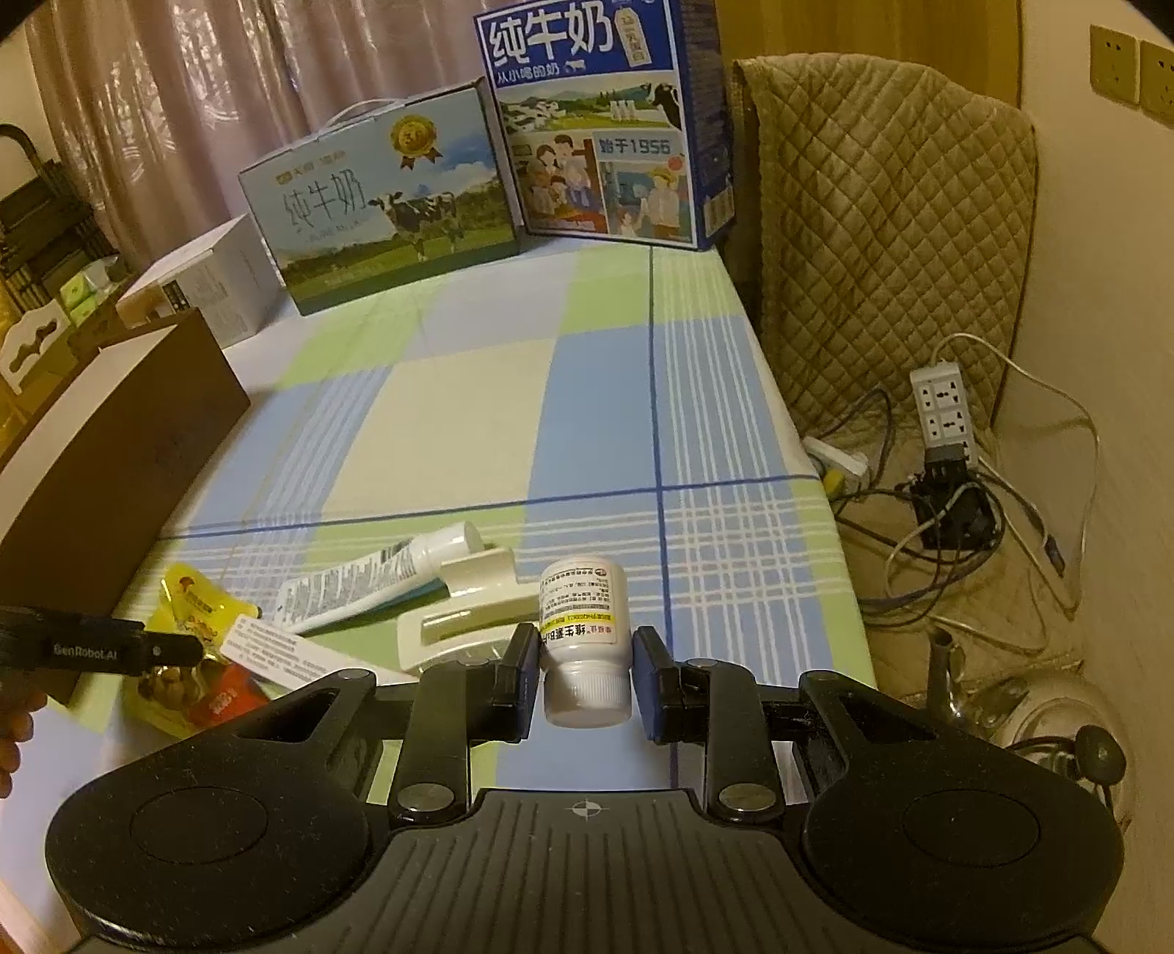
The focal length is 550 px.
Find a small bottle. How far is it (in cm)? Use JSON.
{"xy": [585, 627], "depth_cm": 12.3}
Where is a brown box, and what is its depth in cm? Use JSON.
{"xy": [136, 465], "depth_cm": 32.2}
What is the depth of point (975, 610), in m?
0.50
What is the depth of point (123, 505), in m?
0.31
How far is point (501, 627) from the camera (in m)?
0.22
